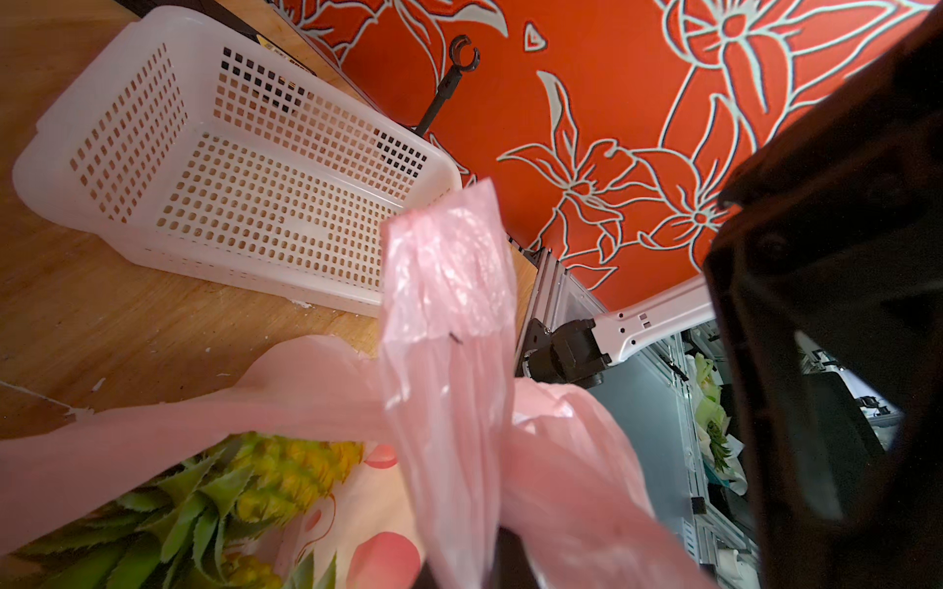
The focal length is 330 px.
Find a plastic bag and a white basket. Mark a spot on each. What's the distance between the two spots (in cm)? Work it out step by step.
Plastic bag: pixel (506, 475), depth ≈ 8.3 cm
White basket: pixel (198, 152), depth ≈ 37.9 cm
Offset in the image plane ≈ 37.8 cm
Depth offset = 37.9 − 8.3 = 29.6 cm
Distance = √(offset in the image plane² + depth offset²) = √(37.8² + 29.6²) = 48.0 cm
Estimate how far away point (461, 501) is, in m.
0.073
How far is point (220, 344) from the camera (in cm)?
31.4
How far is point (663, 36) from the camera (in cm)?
49.7
